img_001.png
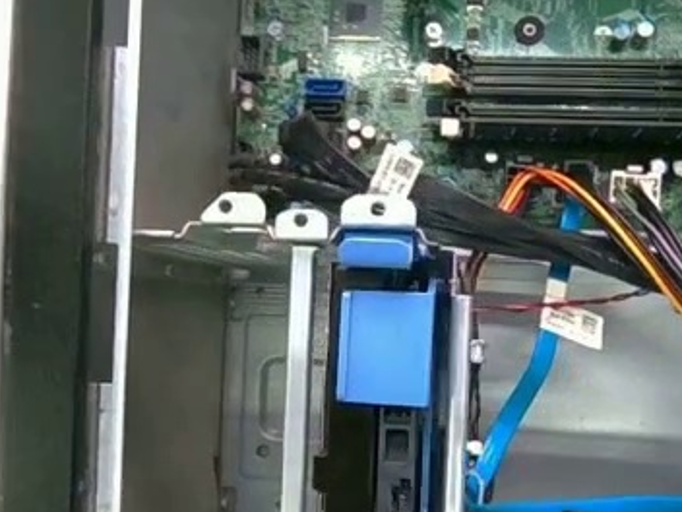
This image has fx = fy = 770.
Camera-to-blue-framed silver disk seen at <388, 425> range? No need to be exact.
179 millimetres
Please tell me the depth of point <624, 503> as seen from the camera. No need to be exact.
204 millimetres
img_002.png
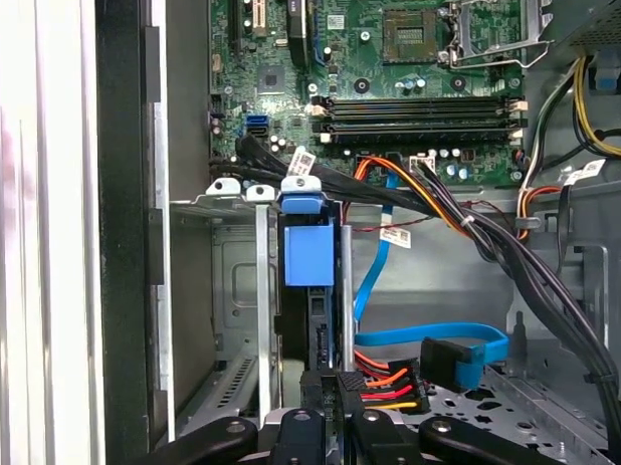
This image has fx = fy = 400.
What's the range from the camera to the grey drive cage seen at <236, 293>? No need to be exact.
326 millimetres
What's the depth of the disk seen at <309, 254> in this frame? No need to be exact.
173 millimetres
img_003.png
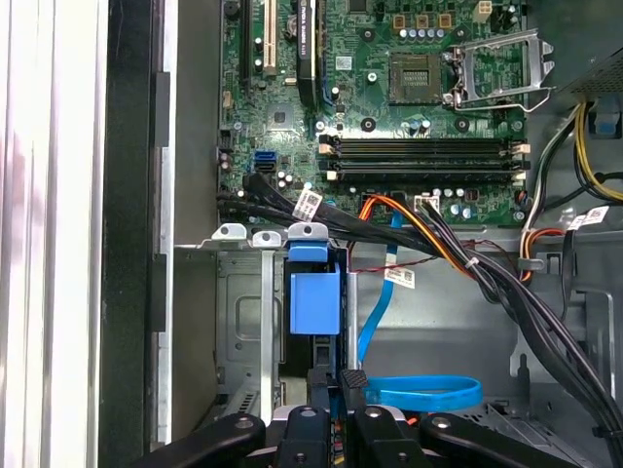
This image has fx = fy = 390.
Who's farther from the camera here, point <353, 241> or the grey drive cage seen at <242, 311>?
the grey drive cage seen at <242, 311>
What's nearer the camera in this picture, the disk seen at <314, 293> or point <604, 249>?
the disk seen at <314, 293>
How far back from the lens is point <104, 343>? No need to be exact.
151 millimetres
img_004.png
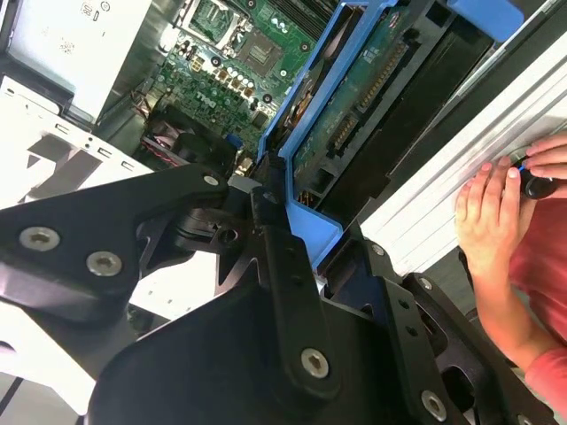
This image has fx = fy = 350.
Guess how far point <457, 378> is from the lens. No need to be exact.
97 millimetres
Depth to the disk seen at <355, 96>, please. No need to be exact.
116 millimetres
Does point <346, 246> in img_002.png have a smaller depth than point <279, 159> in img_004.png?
nope
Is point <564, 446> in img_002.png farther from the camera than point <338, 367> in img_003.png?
yep
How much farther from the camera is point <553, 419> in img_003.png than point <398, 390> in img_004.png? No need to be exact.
203 millimetres
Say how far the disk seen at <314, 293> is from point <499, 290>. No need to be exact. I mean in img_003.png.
142 millimetres
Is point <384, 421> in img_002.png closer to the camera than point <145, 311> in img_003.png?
yep
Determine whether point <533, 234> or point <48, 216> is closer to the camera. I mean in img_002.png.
point <533, 234>
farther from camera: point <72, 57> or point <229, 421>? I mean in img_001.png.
point <229, 421>
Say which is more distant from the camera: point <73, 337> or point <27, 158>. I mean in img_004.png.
point <27, 158>
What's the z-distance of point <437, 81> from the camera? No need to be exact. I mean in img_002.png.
313 millimetres
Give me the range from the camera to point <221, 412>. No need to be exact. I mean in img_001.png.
330 millimetres
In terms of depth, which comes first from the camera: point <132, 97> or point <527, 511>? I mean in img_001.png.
point <132, 97>
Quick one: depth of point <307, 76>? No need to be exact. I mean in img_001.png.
329 millimetres
